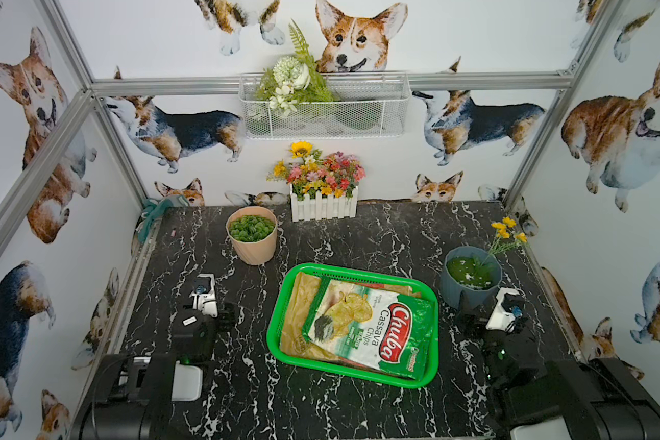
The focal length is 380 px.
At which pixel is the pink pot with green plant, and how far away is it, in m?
(252, 230), 1.019 m
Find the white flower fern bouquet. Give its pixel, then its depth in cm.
(292, 81), 79.8 cm
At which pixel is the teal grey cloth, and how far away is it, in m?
(161, 223), 1.212 m
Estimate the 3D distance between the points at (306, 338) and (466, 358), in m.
0.39
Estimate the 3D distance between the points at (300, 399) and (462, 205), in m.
0.80
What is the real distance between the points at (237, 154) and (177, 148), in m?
0.17
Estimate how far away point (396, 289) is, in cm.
92.7
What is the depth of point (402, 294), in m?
0.91
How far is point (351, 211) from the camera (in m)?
1.19
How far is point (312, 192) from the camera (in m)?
1.12
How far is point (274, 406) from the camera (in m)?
0.85
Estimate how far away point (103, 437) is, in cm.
43.9
